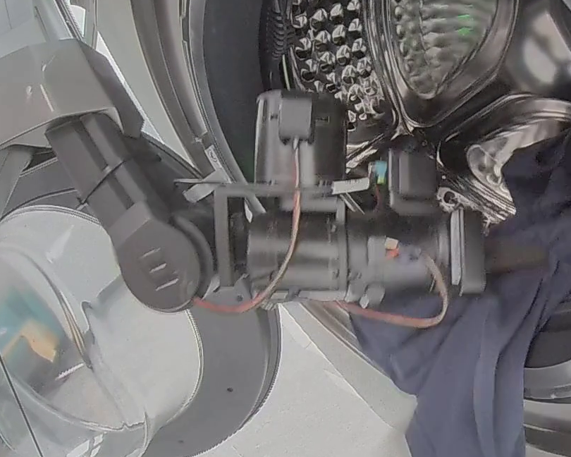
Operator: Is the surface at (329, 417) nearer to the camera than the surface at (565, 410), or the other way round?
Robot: the surface at (565, 410)
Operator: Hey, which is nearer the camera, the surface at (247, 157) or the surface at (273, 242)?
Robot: the surface at (273, 242)
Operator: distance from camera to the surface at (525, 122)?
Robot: about 0.350 metres
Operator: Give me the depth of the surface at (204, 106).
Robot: about 0.280 metres
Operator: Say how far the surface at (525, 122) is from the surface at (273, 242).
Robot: about 0.326 metres
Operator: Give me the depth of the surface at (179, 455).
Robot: about 0.480 metres
